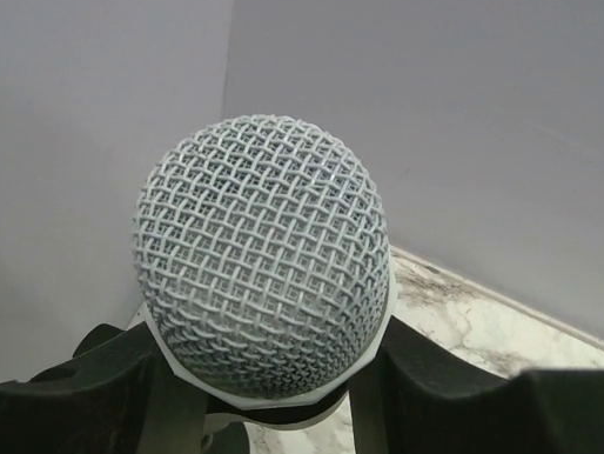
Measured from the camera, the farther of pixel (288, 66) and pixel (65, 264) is pixel (288, 66).
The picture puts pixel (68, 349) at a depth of 367 mm.
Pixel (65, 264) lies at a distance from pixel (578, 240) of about 479 mm.
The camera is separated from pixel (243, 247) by 76 mm.
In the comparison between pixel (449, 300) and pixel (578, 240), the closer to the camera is pixel (578, 240).
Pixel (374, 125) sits 459 mm from the camera.
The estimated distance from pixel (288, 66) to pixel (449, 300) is 337 mm.
